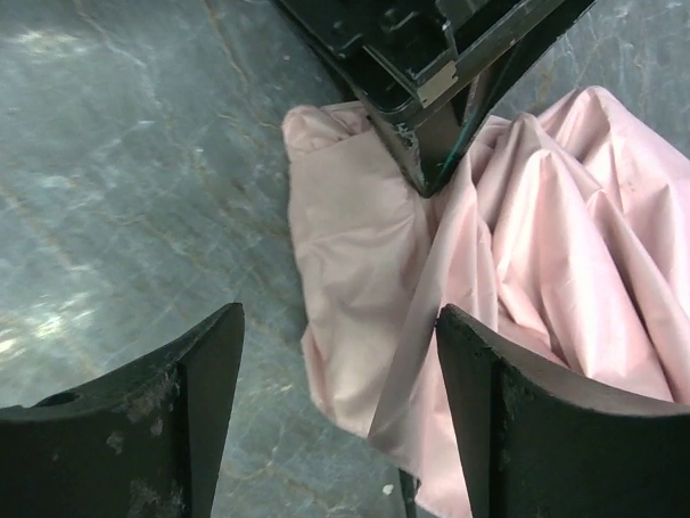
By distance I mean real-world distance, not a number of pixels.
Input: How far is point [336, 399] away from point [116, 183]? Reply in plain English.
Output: Between point [336, 399] and point [116, 183], the distance is 11.7 cm.
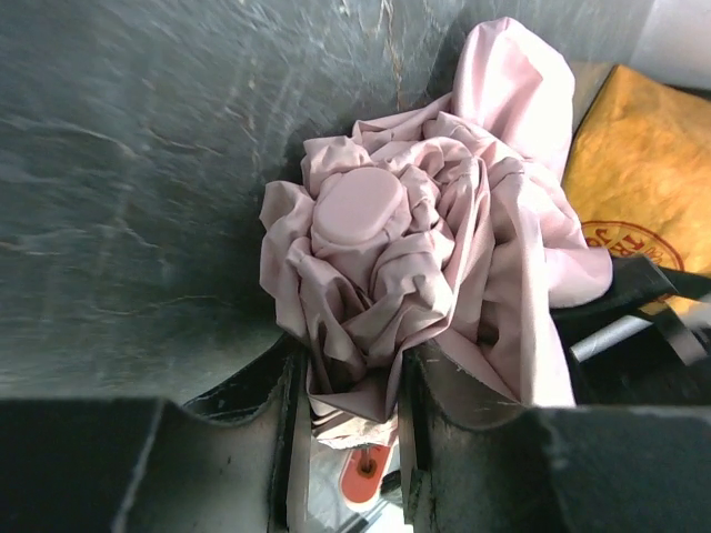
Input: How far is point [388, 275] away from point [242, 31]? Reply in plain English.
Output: Between point [388, 275] and point [242, 31], the distance is 5.7 cm.
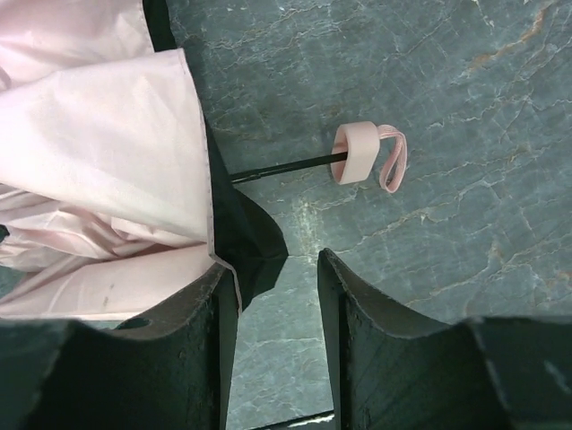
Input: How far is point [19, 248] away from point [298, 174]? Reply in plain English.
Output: Between point [19, 248] and point [298, 174], the distance is 19.7 cm.
